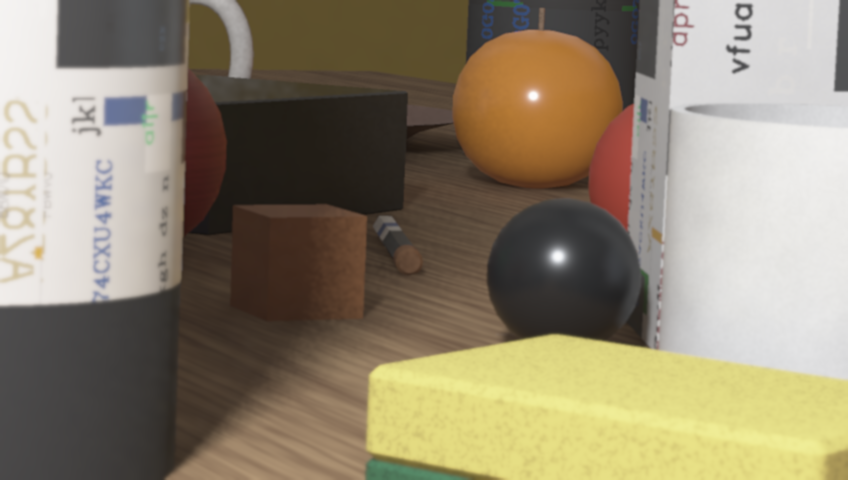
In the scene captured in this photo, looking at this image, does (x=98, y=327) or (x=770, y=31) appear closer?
(x=98, y=327)

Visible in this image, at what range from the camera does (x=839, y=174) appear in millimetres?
565

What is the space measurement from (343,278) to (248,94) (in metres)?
0.247

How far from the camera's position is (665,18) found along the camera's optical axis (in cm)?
71.5

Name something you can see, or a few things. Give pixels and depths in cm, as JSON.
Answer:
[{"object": "block", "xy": [298, 262], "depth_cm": 74.7}, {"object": "pencil", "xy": [398, 246], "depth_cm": 87.0}]

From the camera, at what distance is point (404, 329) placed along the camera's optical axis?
2.433 feet

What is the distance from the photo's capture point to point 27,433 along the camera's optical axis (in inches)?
19.60

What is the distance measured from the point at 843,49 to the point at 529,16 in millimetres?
562

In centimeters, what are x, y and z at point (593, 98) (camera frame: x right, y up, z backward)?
(7.5, 6.3, -113.9)

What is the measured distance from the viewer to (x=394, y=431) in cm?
52.3

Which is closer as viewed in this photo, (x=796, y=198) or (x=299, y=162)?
(x=796, y=198)

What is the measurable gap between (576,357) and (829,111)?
0.130 meters

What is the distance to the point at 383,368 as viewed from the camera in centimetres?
52.6

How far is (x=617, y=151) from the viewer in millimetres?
859

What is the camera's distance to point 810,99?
0.706 m

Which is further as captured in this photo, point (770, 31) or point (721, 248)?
point (770, 31)

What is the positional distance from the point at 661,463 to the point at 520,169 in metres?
0.666

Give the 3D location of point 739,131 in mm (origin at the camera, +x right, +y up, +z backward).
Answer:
(71, 24, -575)
